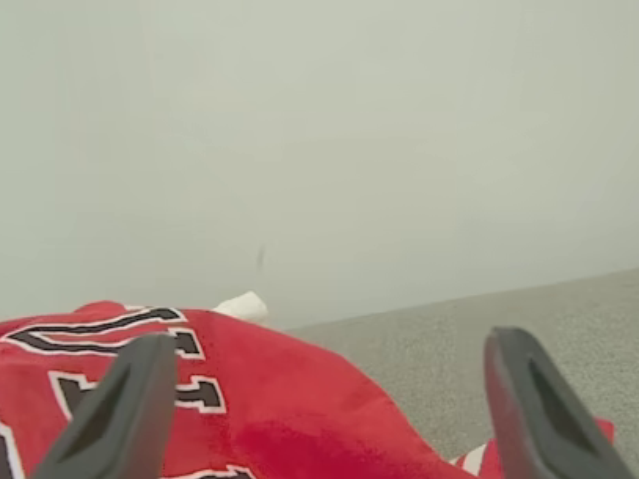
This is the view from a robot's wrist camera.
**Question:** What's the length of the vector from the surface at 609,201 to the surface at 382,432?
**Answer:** Best guess: 43.4 cm.

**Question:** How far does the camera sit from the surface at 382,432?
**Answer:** 22.3 cm or so.

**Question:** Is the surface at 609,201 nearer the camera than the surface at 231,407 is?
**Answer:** nope

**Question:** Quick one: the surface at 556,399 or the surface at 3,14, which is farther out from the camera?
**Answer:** It's the surface at 3,14.

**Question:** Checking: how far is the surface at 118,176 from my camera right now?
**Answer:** That's 62.6 cm.

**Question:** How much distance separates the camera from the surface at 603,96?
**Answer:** About 57.0 cm from the camera.

